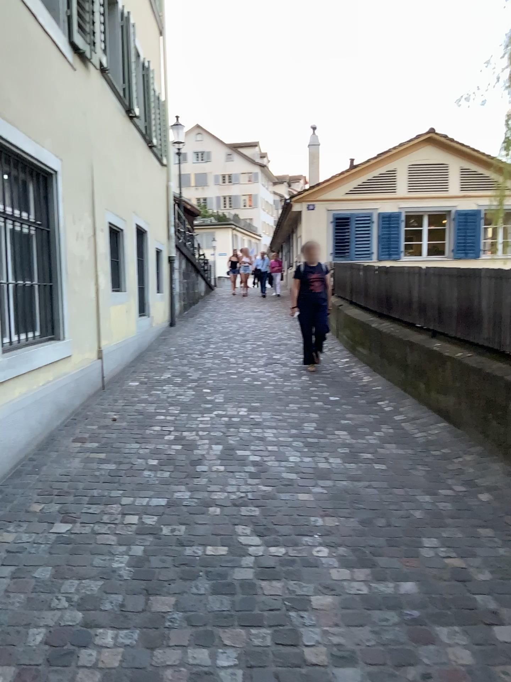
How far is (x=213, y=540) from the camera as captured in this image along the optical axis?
2.76 meters

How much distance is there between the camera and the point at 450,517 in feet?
10.2

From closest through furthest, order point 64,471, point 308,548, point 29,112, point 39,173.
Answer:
point 308,548
point 64,471
point 29,112
point 39,173

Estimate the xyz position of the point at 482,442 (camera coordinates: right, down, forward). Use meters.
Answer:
(1.62, 0.78, 4.05)

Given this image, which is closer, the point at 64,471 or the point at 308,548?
the point at 308,548

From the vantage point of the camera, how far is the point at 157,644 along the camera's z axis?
80.1 inches

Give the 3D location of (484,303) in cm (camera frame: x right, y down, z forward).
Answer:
(174, -23, 430)

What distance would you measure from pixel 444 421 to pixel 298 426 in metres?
1.22

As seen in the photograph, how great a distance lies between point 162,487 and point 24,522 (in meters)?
0.79

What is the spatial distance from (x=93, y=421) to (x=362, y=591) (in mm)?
2824

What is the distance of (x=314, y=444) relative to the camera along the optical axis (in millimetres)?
4234

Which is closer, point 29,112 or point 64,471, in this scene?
point 64,471

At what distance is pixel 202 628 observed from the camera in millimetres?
2135

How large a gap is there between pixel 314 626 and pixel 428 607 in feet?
1.62

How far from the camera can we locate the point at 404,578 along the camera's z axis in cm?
250

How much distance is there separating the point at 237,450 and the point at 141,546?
4.71 ft

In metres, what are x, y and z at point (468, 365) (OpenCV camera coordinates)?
(1.62, 0.24, 4.28)

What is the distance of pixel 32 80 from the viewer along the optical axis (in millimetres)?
4258

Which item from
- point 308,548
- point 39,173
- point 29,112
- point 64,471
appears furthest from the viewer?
point 39,173

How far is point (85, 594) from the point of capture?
90.7 inches

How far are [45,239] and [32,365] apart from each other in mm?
1087

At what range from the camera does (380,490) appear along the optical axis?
3.44m
